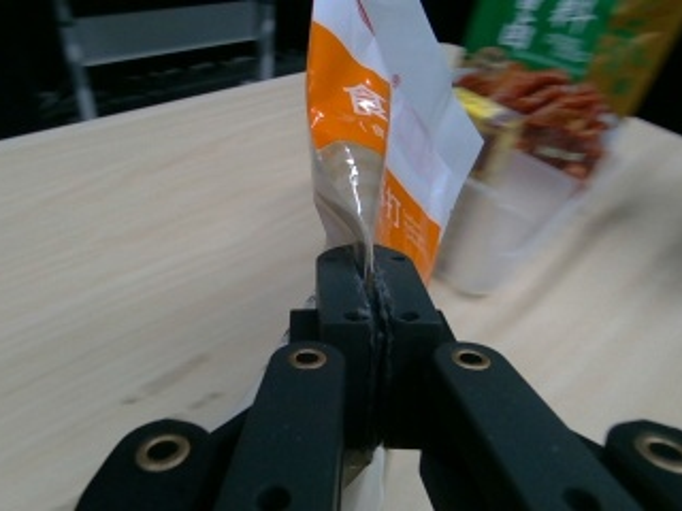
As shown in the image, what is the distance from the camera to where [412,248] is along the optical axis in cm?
15.0

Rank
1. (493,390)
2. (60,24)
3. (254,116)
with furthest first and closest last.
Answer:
(60,24)
(254,116)
(493,390)

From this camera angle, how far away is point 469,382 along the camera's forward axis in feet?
0.22

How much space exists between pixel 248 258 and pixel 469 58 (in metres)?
0.25

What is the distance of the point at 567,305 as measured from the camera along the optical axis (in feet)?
1.13

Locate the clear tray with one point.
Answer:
(495, 228)

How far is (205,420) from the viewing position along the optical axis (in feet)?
0.80

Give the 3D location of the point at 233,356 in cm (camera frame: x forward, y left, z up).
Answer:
(27.3, 6.4, -6.0)

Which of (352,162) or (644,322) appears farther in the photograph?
(644,322)

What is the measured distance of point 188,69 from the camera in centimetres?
205.2

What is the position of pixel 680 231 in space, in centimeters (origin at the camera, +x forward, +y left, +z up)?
(43.6, -31.1, 2.3)

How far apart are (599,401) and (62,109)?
1.95 m

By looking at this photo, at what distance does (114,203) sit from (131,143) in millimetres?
94

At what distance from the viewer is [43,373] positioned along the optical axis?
247mm

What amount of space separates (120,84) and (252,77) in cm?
59.6

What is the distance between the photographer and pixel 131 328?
27.7 cm

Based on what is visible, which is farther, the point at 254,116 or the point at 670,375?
the point at 254,116

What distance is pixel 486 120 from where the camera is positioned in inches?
10.44
